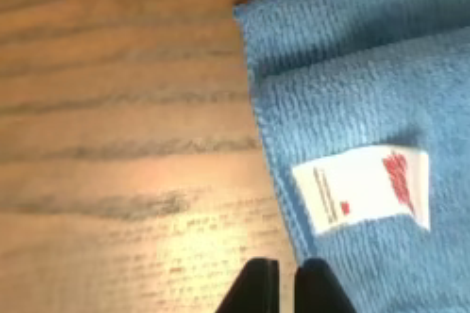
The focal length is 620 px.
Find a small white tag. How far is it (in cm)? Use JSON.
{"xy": [363, 183], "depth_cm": 16.6}
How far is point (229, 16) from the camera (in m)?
0.174
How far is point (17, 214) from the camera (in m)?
0.187
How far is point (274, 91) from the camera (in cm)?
16.3
